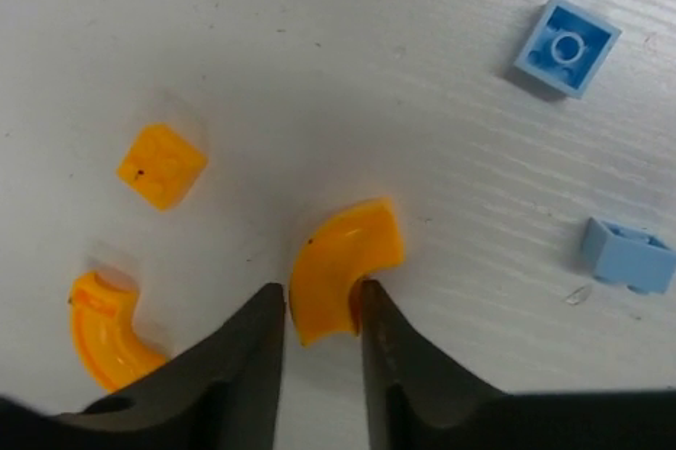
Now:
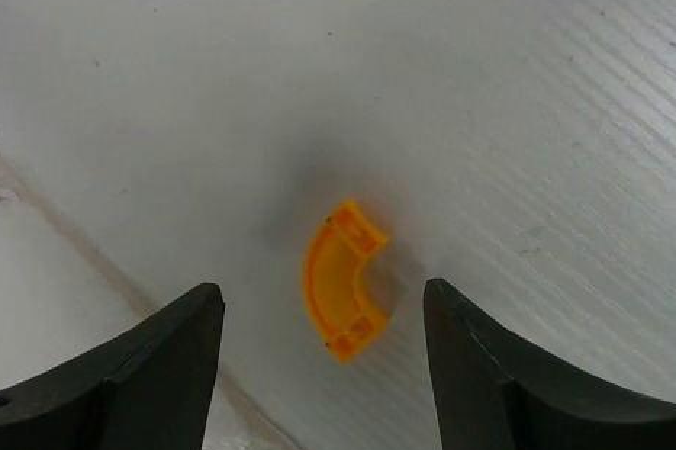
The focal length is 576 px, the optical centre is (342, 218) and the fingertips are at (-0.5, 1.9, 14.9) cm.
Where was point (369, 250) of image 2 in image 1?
[113, 314]
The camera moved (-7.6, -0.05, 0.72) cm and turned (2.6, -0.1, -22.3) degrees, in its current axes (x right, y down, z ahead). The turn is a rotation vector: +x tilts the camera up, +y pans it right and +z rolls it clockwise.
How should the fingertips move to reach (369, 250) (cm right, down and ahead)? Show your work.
Match in image 1: (113, 314)
Lens distortion: small
With the camera's turn undone = (113, 314) rotated by (-2.6, 0.1, 22.3) degrees = (89, 246)
Disparity in x = 89 - 369 = -280 px
Pixels from centre = 89 - 342 = -253 px
Depth = (focal length × move right - pixels from centre × move ahead) / disparity = (576 × (-7.6) - (-253) × 0.72) / (-280) = (-4377.6 - (-182.16)) / (-280) = -4195.44 / (-280) = 15.0 cm
Right of the camera = (x - centre x) × depth / focal length = (369 - 342) × 15.0 / 576 = 0.7 cm
Down from the camera = (y - centre y) × depth / focal length = (250 - 218) × 15.0 / 576 = 0.8 cm
From the fingertips = (right, down, depth) - fingertips = (0.7, 0.8, 15.0) - (-0.5, 1.9, 14.9) = (1.2, -1.1, 0.1) cm
If I closed now, would that point be between the fingertips? maybe
